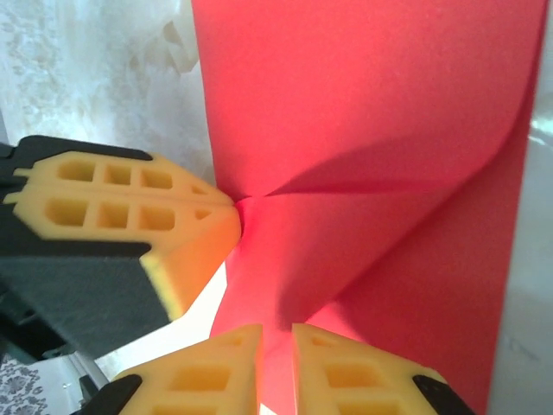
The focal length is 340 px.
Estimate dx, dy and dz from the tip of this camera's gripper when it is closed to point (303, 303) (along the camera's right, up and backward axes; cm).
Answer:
(0.8, 0.7, -1.1)

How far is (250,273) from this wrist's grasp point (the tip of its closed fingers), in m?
0.030

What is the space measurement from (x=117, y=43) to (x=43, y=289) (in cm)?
13.7

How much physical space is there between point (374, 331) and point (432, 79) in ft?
0.205

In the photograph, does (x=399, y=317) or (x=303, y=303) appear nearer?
(x=399, y=317)

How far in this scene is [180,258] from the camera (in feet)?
0.284

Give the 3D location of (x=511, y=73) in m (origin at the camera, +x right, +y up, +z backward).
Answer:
(0.041, 0.024, -0.058)

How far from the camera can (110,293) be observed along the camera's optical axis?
0.080 meters

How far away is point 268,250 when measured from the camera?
0.361 ft

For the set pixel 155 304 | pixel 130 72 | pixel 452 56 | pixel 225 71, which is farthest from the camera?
pixel 130 72

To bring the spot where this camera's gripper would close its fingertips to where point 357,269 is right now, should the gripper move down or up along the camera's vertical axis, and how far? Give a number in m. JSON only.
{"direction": "up", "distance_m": 0.020}

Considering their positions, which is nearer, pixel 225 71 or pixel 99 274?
pixel 99 274

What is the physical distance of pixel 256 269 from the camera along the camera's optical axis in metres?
0.115

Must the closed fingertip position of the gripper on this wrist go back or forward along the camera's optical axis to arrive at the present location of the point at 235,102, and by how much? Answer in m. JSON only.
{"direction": "forward", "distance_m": 0.018}

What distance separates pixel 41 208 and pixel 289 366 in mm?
87

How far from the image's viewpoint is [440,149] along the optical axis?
0.226 feet

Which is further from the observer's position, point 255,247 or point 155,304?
point 255,247

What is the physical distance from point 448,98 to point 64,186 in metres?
0.092

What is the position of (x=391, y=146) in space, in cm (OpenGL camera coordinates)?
(2.6, 1.5, -7.6)

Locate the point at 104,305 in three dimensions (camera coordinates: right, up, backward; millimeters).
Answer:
(-41, -23, -81)

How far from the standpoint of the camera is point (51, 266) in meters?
0.072

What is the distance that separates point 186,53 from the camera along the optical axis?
0.410ft

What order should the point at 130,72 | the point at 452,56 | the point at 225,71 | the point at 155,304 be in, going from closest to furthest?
the point at 452,56 < the point at 155,304 < the point at 225,71 < the point at 130,72

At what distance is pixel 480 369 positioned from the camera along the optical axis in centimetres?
7.2

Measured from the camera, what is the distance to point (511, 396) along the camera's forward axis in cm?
6.9

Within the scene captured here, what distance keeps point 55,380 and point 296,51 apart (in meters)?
0.709

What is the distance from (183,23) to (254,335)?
0.361 feet
